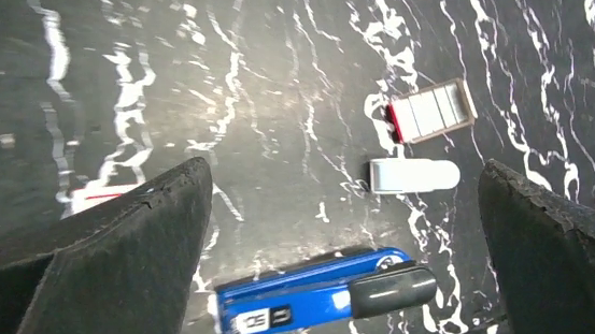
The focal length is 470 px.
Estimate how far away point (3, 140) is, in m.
0.29
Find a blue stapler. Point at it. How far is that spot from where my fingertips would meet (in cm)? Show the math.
Where the fingertips would meet: at (343, 170), depth ≈ 14.9 cm
Blue stapler: at (364, 285), depth ≈ 31.3 cm
Ahead = object depth - fingertip depth = 31.3 - 14.9 = 16.4 cm
Right of the fingertips ≈ 1.1 cm
Down from the fingertips ≈ 9.7 cm
Total distance = √(ahead² + right² + down²) = √(16.4² + 1.1² + 9.7²) = 19.1 cm
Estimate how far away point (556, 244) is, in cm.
9.2
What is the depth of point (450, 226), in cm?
40.4
